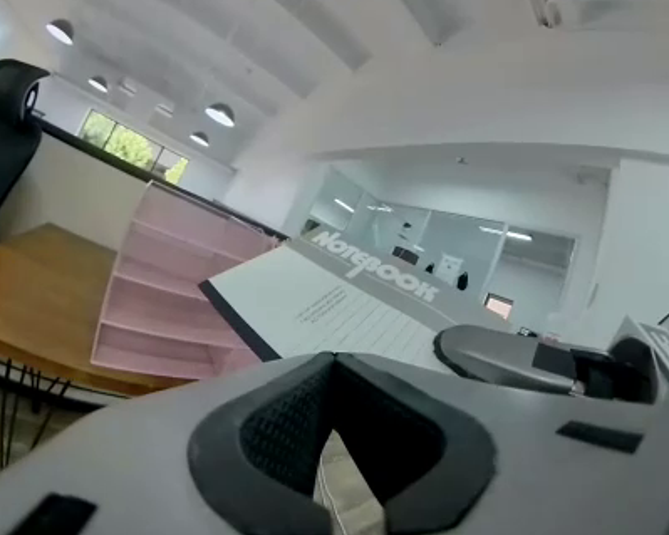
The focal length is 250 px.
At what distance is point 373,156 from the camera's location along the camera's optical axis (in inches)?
102.98

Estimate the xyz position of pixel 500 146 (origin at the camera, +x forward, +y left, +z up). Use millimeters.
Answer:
(1424, -1155, 799)

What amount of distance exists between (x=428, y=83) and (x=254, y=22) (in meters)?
2.702

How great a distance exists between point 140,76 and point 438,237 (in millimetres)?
6822

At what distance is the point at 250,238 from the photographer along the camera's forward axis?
2.230 ft

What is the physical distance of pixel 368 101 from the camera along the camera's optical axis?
8.376 feet

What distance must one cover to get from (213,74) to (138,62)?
70.93 inches

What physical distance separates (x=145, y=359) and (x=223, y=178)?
6360 mm

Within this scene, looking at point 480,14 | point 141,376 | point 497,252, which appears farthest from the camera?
point 497,252

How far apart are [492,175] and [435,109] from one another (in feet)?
5.923

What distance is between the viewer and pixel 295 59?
10.188ft

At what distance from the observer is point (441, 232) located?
363.0 cm

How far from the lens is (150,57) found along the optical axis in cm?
325.9

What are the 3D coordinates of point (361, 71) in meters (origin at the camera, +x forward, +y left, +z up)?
(2.840, -0.376, 2.694)

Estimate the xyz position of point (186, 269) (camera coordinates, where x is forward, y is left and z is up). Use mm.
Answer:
(379, 239, -8)

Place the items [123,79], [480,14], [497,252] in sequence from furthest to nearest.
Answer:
[123,79], [497,252], [480,14]

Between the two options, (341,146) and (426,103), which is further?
(341,146)

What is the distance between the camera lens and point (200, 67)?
3.521 meters

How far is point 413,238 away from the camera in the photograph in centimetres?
394.6

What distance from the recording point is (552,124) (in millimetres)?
1120

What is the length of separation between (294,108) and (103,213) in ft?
14.646

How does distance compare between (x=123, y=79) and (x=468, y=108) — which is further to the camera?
(x=123, y=79)

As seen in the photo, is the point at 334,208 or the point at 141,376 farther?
the point at 334,208
